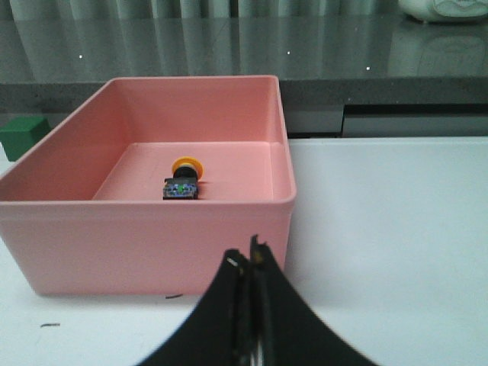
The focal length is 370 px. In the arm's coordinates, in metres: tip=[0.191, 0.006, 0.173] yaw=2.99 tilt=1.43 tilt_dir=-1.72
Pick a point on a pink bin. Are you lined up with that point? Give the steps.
Pink bin: at (88, 226)
Where the gripper would land if it went straight down: below the image
Offset right in the image ≈ -0.123 m
Offset up in the image ≈ 0.145 m
Image right, in the arm's axes = (cos(yaw), sin(yaw)) = (cos(2.99), sin(2.99)) = (-0.989, 0.151)
Image up, in the arm's axes = (-sin(yaw), cos(yaw)) = (-0.151, -0.989)
Move = offset right * image right + offset up * image up = -0.123 * (-0.989, 0.151) + 0.145 * (-0.151, -0.989) = (0.100, -0.162) m
New position = tip + move = (0.191, 0.006) + (0.100, -0.162) = (0.291, -0.156) m
Length of the move = sqrt(0.100^2 + (-0.162)^2) = 0.190 m
Lined up (within 0.02 m)? 0.190 >= 0.02, so no
